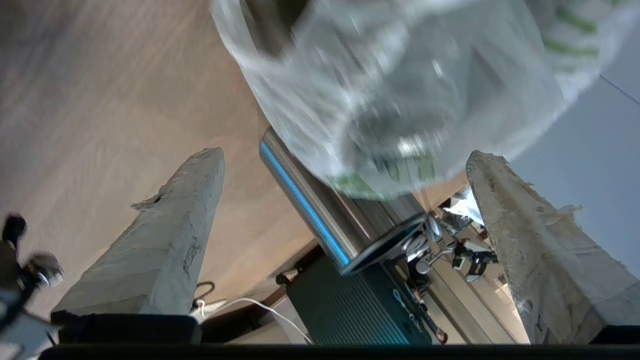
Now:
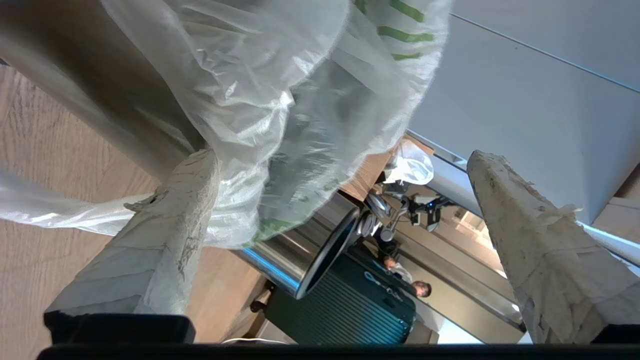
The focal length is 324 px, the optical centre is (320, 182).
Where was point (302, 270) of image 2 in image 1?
[355, 249]
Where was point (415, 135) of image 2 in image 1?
hidden
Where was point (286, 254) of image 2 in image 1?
[345, 228]
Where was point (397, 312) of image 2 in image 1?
[413, 341]
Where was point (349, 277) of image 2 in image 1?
[377, 288]
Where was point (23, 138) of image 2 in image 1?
[192, 46]
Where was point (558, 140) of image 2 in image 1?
out of view
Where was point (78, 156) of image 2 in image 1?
[218, 77]
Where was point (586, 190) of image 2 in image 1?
out of view
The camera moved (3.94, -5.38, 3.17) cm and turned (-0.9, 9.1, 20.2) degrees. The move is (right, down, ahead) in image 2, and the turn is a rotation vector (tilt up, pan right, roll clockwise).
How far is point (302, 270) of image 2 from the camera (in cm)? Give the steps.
Same point in image 1: (355, 249)
Lens distortion: small
With the camera's turn undone = (355, 249) rotated by (0.9, -9.1, -20.2) degrees = (324, 236)
Parallax in y = 236 − 270 = -34 px
Pixels from centre = 236 − 182 = 54 px
Depth = (focal length × move down − pixels from centre × move ahead) ÷ parallax = (324 × (-5.38) − 54 × 3.17) ÷ (-34) = (-1743.12 − 171.18) ÷ (-34) = -1914.3 ÷ (-34) = 56.3 cm
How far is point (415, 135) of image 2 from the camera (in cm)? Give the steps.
Same point in image 1: hidden, so can't triangulate
Depth by eye ≈ 101.9 cm
